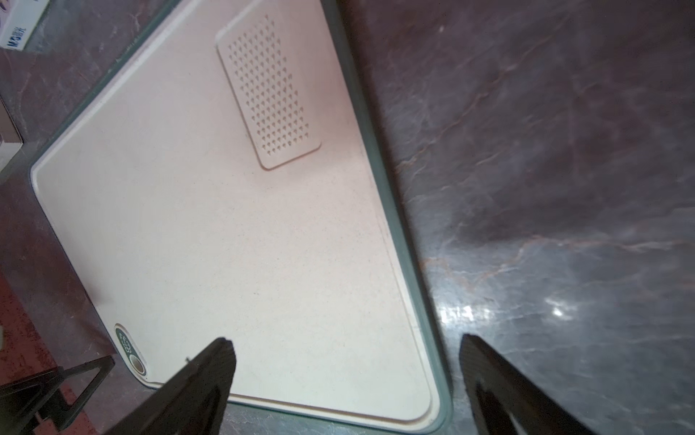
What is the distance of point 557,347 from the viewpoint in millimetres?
115

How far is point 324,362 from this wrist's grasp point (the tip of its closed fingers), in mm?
91

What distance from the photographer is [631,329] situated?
102mm

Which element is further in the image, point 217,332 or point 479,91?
point 217,332

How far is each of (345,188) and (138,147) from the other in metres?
0.17

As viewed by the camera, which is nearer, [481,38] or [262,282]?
[481,38]

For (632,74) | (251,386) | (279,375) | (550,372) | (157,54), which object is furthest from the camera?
(251,386)

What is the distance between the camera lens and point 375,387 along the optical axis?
0.16m

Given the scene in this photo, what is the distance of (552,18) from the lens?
0.09 metres

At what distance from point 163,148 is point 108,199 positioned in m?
0.10

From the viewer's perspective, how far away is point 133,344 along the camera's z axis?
296mm

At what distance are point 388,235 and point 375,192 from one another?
2.2cm

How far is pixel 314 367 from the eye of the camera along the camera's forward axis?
7.00 inches

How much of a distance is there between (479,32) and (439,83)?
0.79 inches

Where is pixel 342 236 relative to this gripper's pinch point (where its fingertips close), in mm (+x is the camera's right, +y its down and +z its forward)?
(-1, -39, 43)

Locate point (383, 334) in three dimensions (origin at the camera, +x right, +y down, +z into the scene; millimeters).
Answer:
(24, 66, 145)

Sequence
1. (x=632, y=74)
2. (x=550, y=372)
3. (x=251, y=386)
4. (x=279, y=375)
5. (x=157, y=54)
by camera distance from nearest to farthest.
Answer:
(x=632, y=74) → (x=550, y=372) → (x=157, y=54) → (x=279, y=375) → (x=251, y=386)

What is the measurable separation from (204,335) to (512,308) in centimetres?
24.4

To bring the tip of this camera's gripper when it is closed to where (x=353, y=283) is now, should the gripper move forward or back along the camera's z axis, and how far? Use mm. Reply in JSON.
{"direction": "forward", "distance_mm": 49}

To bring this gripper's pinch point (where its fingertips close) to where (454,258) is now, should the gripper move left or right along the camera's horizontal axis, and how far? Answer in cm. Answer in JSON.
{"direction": "right", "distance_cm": 5.5}

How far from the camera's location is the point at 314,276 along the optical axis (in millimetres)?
155

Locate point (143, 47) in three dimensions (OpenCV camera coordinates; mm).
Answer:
(-131, -102, 159)

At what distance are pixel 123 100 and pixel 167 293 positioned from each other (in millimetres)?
157

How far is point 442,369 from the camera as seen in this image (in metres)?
0.14

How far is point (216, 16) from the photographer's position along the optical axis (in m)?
0.13

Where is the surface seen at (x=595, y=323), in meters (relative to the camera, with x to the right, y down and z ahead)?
(0.110, 0.044, 0.106)

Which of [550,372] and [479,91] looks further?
[550,372]
